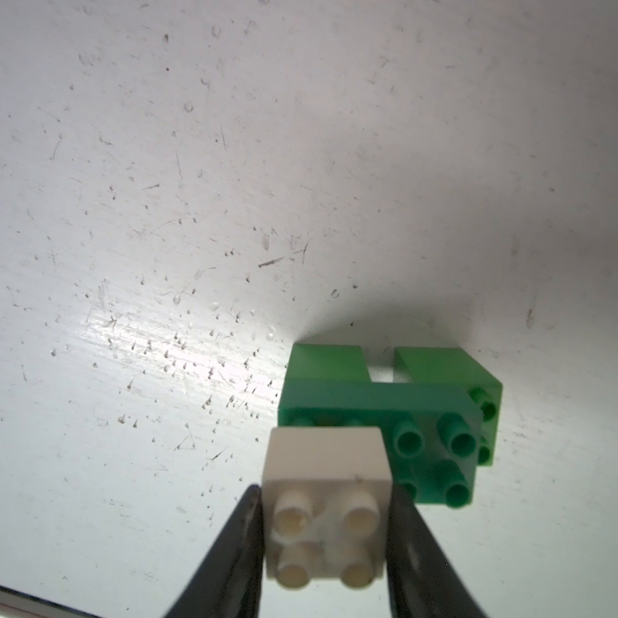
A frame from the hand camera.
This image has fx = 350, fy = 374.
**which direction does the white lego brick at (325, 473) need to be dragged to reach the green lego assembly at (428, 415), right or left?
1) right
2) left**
1

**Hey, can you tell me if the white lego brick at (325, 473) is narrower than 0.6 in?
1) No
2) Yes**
1

